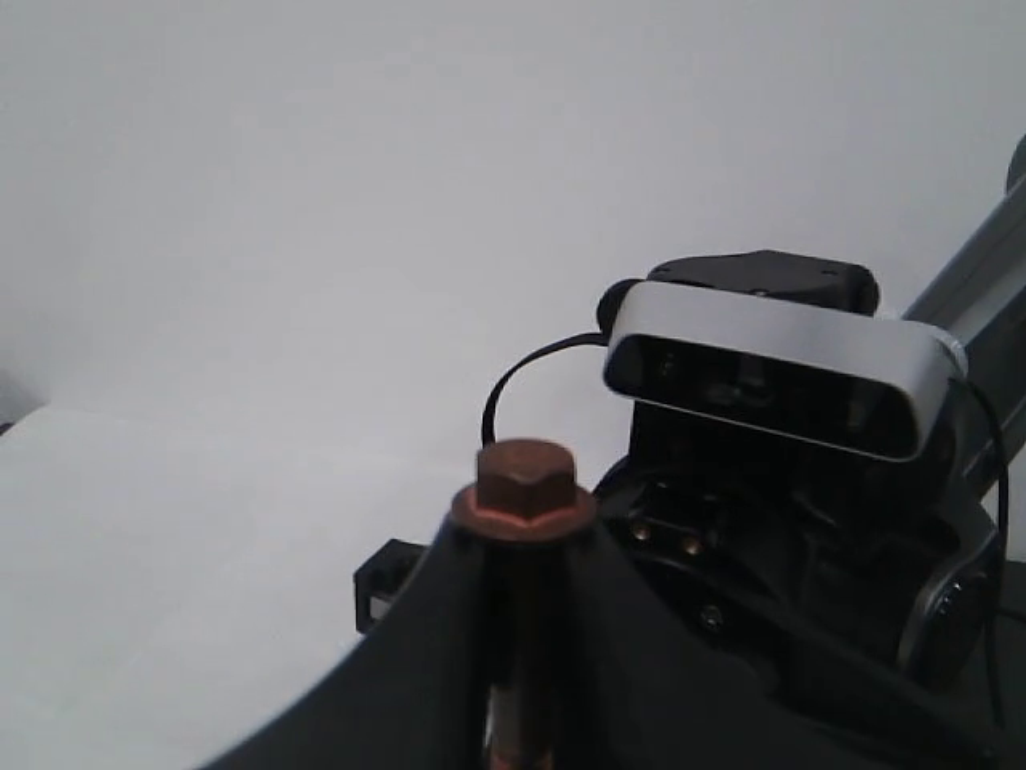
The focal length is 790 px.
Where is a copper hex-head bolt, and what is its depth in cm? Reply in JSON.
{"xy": [525, 498], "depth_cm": 9.4}
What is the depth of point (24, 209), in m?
0.738
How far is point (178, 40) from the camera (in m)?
0.662
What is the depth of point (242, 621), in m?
0.498
